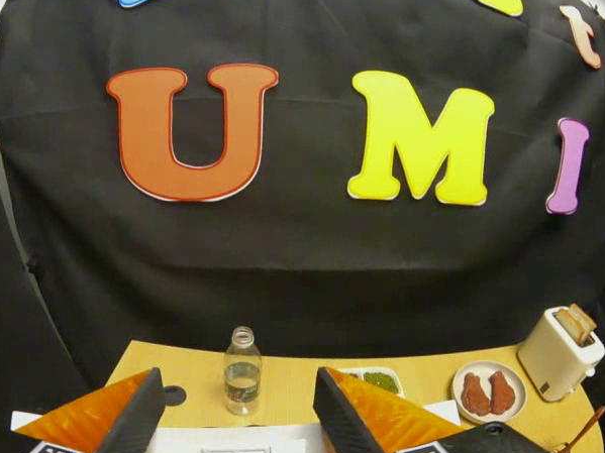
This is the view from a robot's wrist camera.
If you stretched a string from point column 514, row 239 straight to point column 317, row 145, how long would it be?
(A) 15.5 cm
(B) 28.5 cm
(C) 52.6 cm
(D) 97.0 cm

(C) 52.6 cm

If I'm looking through this camera, how far away is point column 73, row 392?
(A) 60.7 cm
(B) 30.4 cm
(C) 121.2 cm

(A) 60.7 cm

Please report the distance between the lens and point column 514, row 239.
(A) 65.3 cm
(B) 97.7 cm
(C) 43.7 cm

(A) 65.3 cm

